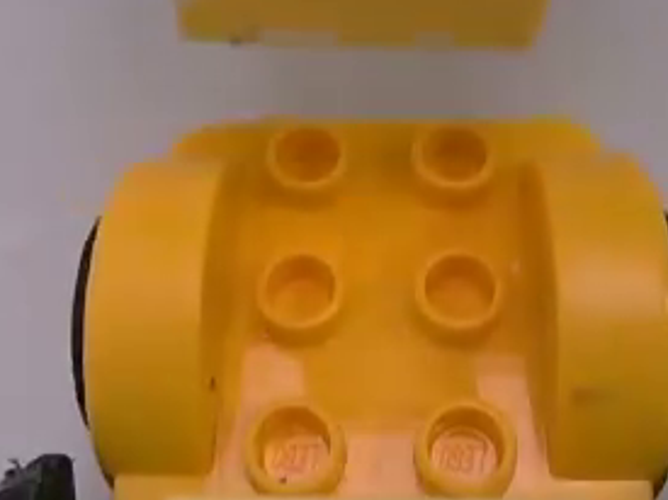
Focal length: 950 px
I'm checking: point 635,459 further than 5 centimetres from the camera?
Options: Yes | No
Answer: Yes
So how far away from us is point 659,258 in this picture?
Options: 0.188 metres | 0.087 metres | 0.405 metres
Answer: 0.087 metres
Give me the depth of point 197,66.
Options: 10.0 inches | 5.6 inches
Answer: 5.6 inches
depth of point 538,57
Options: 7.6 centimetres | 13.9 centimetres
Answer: 13.9 centimetres
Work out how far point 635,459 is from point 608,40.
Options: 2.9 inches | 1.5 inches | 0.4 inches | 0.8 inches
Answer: 2.9 inches
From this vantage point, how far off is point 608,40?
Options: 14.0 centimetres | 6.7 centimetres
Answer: 14.0 centimetres
